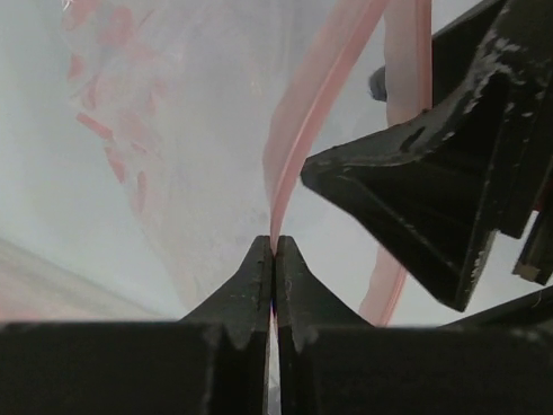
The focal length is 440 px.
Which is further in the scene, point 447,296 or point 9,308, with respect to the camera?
point 9,308

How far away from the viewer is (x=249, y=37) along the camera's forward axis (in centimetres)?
33.7

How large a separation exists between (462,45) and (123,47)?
0.874ft

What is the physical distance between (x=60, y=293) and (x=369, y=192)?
35.0 cm

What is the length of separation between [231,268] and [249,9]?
0.703 ft

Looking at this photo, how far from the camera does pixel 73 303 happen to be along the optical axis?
0.400 meters

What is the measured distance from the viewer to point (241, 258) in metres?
0.386

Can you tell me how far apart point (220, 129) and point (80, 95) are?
0.382 feet

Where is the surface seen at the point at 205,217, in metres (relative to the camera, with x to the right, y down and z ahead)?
(-0.061, 0.007, 0.377)

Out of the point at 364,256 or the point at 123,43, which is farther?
the point at 364,256

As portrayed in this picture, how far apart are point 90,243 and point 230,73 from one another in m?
0.192

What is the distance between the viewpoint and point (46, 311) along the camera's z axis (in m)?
0.402

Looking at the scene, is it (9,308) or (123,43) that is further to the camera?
(9,308)

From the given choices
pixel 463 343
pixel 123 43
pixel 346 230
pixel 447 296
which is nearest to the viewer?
pixel 463 343

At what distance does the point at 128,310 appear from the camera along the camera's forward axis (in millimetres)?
402

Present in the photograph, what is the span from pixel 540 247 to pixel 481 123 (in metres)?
0.045

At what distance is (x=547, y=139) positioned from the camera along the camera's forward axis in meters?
0.090

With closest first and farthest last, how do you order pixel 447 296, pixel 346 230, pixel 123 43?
pixel 447 296, pixel 123 43, pixel 346 230

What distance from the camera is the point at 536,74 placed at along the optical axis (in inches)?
3.15

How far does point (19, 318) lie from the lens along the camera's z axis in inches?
15.86

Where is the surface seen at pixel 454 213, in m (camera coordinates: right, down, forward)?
(0.051, 0.002, 0.126)

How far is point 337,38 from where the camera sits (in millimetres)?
330

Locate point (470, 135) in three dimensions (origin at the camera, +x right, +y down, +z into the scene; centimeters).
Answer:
(4.7, -1.7, 10.5)
